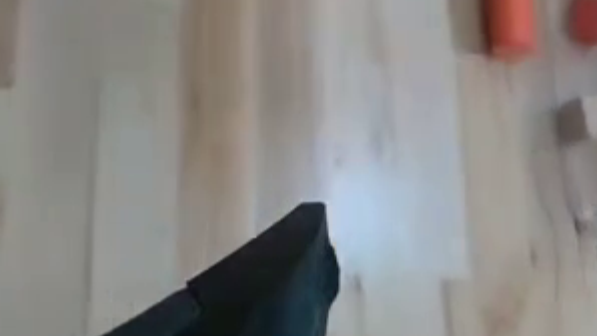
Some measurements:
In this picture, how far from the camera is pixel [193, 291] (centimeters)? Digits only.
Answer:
7.8
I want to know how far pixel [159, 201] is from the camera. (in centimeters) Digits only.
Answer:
38.6
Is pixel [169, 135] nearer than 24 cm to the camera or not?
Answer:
no
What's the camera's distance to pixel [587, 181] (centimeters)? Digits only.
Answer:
42.4
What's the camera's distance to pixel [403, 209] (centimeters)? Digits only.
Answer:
40.4
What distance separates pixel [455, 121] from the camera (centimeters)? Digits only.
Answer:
41.9
